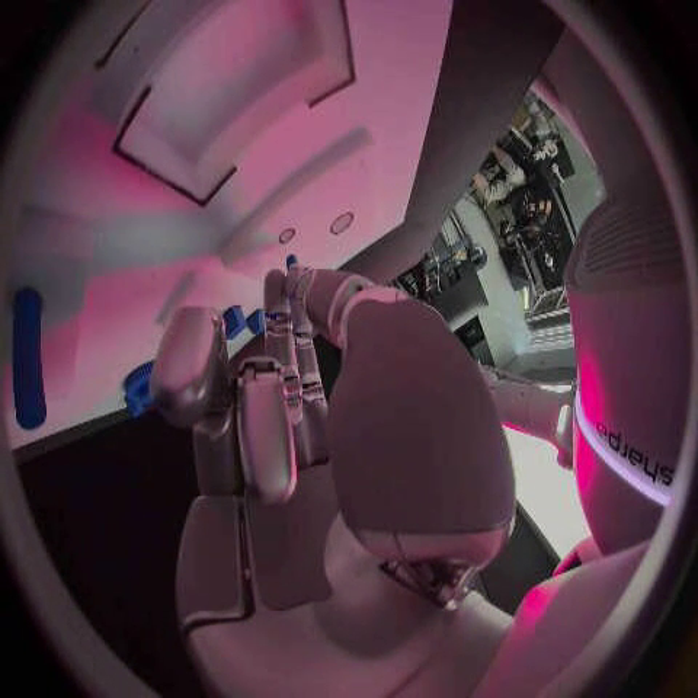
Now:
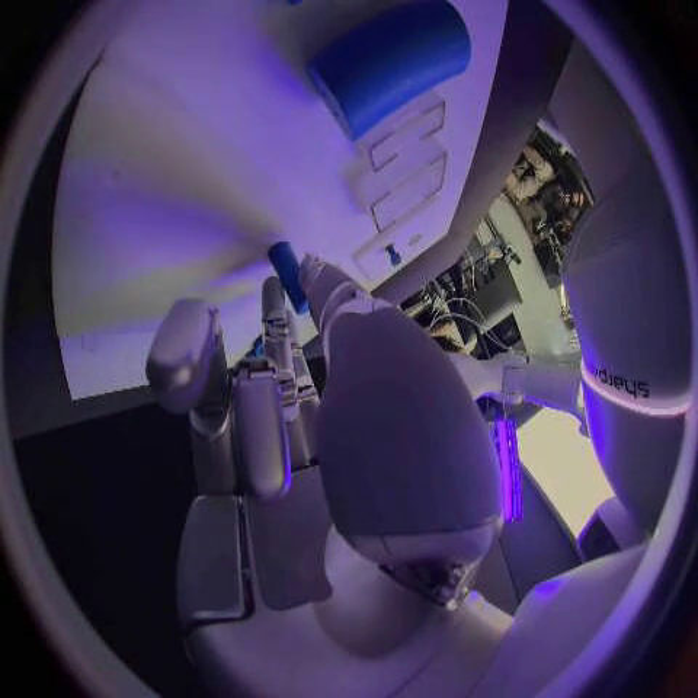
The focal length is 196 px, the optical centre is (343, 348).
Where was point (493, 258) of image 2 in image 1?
[459, 259]
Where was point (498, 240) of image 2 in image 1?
[464, 241]
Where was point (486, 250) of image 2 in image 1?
[452, 251]
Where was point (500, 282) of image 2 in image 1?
[466, 284]
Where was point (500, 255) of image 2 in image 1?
[466, 256]
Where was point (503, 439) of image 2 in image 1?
hidden
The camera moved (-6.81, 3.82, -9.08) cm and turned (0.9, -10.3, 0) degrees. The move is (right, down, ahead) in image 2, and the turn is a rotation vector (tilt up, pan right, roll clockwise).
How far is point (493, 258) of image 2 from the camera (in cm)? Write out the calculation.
In image 1: (459, 259)
Lens distortion: too large to triangulate
Depth ≈ 129.0 cm
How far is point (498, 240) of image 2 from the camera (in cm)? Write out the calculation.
In image 1: (464, 241)
Lens distortion: too large to triangulate
Depth ≈ 112.0 cm
